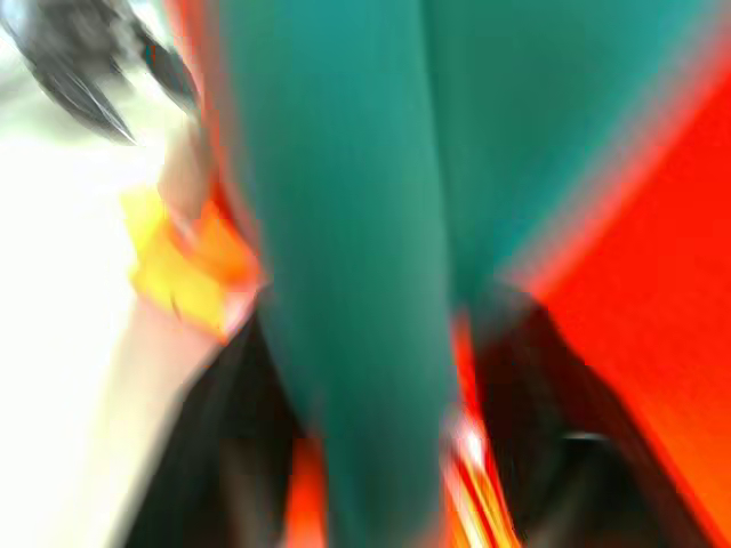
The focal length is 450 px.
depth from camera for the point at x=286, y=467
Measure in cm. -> About 6.9 cm.
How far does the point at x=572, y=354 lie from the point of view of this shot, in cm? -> Maybe 6.7 cm.
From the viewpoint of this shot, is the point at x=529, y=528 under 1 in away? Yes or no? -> No
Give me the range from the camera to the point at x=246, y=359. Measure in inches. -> The point at x=246, y=359 sits about 2.5 in away.
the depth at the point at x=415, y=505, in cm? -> The point at x=415, y=505 sits about 6.6 cm away.
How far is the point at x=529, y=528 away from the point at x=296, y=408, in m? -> Around 0.040 m.
